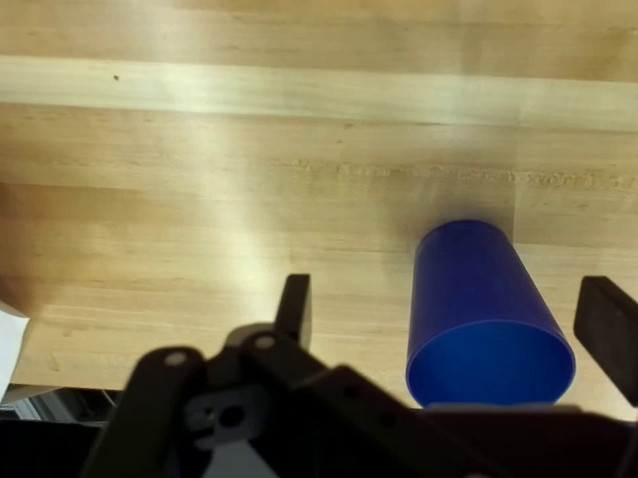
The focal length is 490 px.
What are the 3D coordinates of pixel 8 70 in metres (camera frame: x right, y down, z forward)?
(-0.166, -0.091, 0.275)

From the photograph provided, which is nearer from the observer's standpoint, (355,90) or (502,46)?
(502,46)

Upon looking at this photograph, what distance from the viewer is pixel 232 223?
32.0 centimetres

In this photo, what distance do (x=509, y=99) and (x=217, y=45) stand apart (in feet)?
0.506

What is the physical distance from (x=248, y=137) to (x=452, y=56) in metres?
0.120

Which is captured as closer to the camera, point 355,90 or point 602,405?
point 355,90

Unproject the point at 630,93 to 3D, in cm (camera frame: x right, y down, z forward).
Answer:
(16.2, -7.6, 24.2)

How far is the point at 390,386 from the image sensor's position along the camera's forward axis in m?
0.405

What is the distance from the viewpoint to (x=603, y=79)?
240 mm

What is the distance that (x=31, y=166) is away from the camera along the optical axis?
1.021ft

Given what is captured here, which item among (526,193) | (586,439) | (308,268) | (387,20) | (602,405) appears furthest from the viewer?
(602,405)

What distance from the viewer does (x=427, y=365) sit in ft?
0.879

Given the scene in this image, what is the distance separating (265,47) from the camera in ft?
0.823

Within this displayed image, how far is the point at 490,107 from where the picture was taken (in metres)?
0.255

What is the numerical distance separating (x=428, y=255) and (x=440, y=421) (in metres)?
0.209

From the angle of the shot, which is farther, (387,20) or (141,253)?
(141,253)

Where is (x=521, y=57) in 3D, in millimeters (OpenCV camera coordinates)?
(102, -92, 238)

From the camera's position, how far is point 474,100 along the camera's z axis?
0.832ft

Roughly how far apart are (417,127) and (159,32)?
14.2cm

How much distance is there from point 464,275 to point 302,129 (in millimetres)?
121

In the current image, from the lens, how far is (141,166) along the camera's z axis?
11.90 inches

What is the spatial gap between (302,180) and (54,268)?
198 millimetres

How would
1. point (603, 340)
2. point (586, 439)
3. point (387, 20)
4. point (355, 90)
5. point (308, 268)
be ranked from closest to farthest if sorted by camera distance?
point (586, 439) < point (603, 340) < point (387, 20) < point (355, 90) < point (308, 268)
